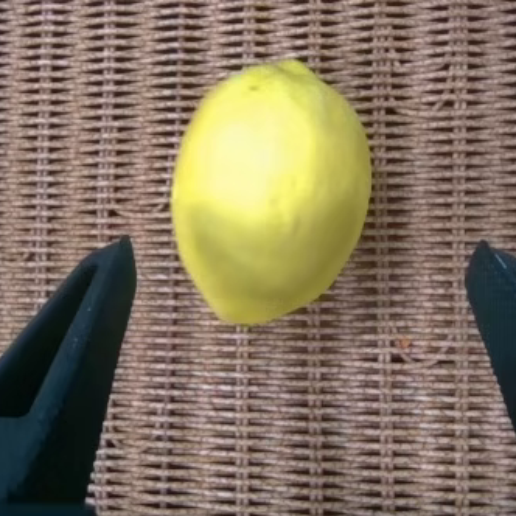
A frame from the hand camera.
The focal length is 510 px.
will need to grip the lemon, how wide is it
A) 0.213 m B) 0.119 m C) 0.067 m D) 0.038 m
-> C)
